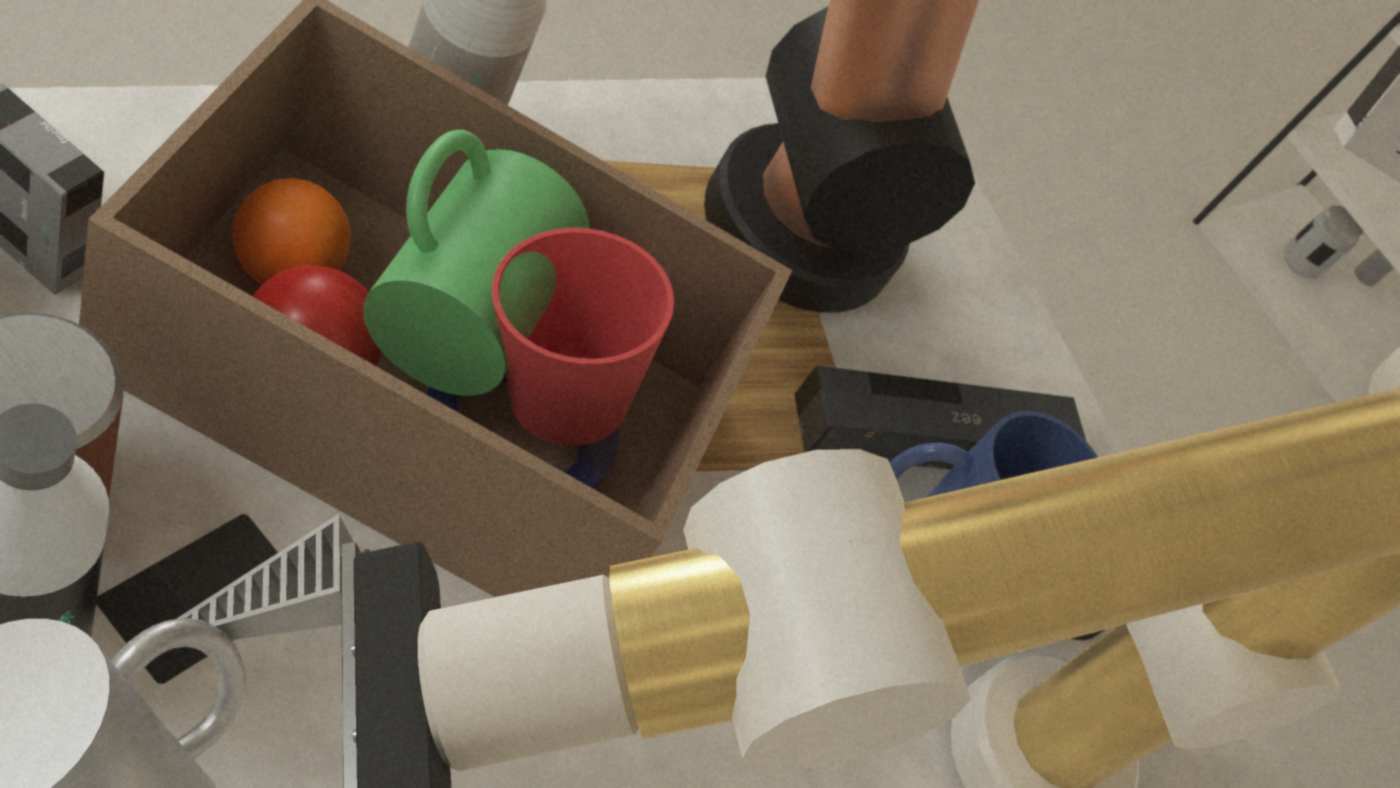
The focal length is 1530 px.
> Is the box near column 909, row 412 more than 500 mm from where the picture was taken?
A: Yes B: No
A
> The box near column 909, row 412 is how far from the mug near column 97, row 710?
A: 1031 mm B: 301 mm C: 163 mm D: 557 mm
D
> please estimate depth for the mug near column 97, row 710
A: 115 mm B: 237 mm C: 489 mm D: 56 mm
C
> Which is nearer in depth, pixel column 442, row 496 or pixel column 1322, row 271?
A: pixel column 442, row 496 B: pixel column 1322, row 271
A
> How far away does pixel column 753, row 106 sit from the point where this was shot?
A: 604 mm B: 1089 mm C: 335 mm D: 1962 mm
B
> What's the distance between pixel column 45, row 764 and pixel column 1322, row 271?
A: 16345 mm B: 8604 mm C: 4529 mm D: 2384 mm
D
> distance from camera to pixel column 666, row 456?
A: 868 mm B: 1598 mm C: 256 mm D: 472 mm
A
